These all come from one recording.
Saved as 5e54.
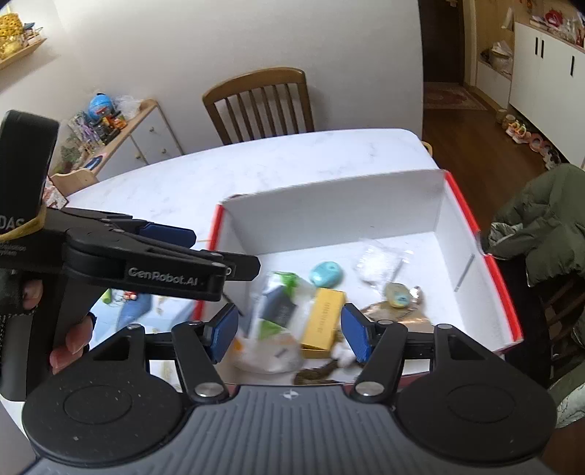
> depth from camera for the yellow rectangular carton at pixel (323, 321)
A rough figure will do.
28cm
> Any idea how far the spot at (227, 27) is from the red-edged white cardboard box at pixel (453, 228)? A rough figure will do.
116cm
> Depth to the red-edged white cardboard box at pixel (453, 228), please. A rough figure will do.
27cm
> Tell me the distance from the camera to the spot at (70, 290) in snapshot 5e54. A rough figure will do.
12cm
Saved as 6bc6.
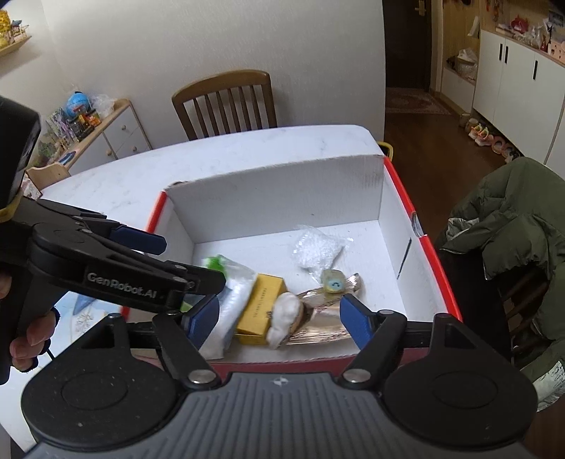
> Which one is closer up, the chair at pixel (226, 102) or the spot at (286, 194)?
the spot at (286, 194)
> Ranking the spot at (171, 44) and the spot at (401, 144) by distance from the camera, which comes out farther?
the spot at (401, 144)
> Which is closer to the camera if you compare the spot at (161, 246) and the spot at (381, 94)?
the spot at (161, 246)
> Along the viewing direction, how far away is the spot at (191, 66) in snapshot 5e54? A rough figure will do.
100cm
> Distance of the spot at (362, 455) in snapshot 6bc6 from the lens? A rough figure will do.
3cm
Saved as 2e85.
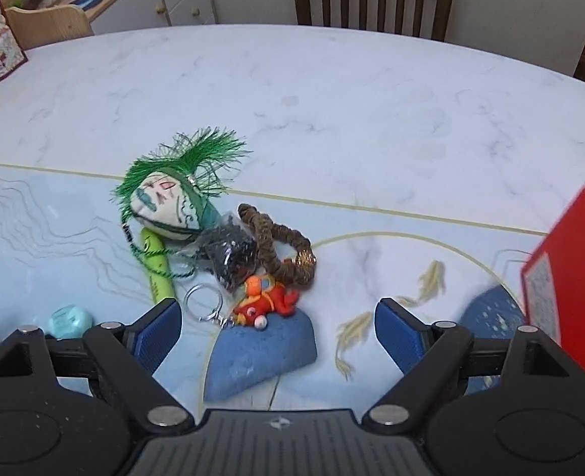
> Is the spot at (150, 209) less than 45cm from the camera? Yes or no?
yes
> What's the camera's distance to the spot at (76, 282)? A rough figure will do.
29cm
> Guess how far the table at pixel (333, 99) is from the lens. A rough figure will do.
39cm
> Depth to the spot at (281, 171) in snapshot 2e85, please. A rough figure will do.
34cm
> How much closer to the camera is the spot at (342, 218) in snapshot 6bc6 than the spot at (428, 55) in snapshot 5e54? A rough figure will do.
165cm
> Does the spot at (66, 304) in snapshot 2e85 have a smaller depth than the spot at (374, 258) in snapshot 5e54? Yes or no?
yes
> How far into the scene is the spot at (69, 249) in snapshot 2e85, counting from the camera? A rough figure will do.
31cm
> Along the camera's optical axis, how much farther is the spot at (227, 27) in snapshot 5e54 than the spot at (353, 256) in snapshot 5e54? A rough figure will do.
50cm
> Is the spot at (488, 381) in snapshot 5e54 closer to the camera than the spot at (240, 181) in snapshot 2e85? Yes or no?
yes
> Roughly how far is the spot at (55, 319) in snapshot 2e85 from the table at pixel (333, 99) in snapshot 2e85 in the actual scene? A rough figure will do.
34cm
